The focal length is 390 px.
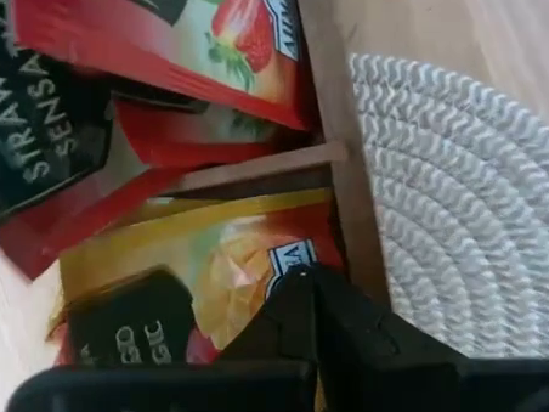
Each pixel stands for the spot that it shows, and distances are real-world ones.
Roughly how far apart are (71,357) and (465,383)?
0.264 ft

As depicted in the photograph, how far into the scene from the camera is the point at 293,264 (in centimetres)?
10.5

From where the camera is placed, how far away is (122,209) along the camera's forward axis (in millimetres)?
82

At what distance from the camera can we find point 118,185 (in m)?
0.079

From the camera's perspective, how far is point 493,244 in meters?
0.127

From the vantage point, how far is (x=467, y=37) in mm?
124

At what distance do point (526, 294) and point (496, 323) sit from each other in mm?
13

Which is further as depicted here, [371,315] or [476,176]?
[476,176]

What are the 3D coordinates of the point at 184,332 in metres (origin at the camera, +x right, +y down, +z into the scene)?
(-0.022, 0.031, 0.096)

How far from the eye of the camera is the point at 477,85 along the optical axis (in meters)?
0.123

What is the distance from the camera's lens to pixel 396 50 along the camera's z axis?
129 millimetres

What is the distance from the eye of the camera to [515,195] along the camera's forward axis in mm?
124

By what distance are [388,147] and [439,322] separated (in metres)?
0.062

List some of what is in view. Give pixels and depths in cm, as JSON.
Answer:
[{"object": "orange-yellow sachet", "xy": [241, 263], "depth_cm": 10.3}, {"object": "round white woven mat", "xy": [486, 202], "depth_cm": 12.7}]

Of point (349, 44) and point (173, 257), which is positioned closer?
point (173, 257)

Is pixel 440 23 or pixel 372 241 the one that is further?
pixel 440 23

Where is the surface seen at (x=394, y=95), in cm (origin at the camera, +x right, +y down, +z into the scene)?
(3.9, -3.6, 13.0)

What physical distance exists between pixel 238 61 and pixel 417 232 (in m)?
0.087
